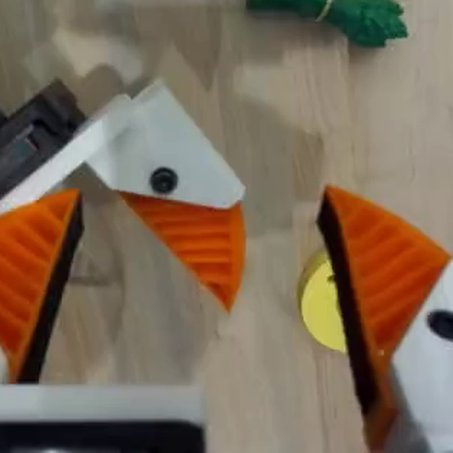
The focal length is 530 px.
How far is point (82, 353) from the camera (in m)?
0.42
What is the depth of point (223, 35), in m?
0.35
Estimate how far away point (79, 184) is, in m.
0.38
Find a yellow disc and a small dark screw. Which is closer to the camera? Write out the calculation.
Yellow disc: pixel (318, 307), depth: about 39.9 cm
Small dark screw: pixel (163, 177), depth: about 19.6 cm
Comparison: 19.6 < 39.9
Answer: small dark screw
